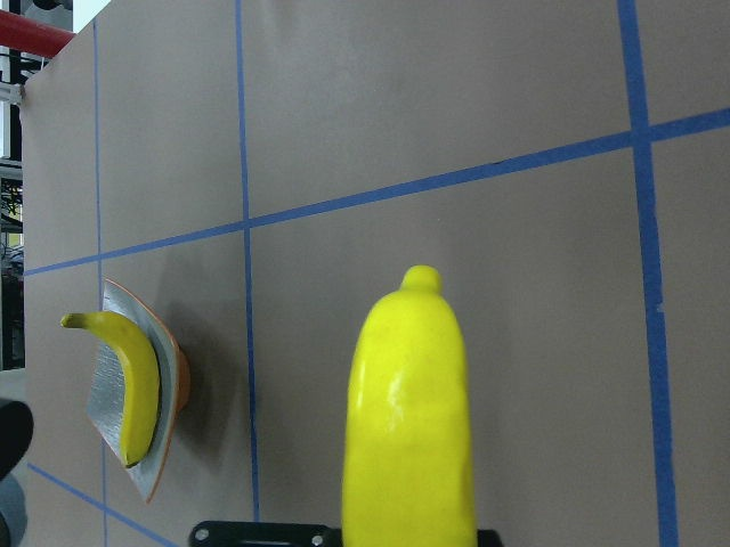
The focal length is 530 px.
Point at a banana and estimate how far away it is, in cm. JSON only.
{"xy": [406, 478], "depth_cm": 12.7}
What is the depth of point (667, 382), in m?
0.30
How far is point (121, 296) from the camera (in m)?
0.66
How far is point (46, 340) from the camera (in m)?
1.02
